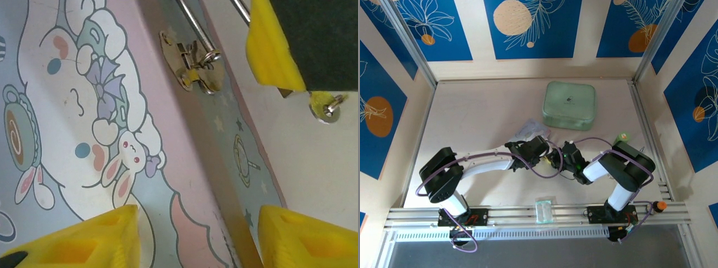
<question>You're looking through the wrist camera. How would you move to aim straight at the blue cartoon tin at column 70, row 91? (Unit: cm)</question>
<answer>Roughly 4.9 cm left and 3.7 cm up.</answer>
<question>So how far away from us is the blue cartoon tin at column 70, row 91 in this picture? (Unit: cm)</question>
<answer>Maybe 10.2 cm.</answer>
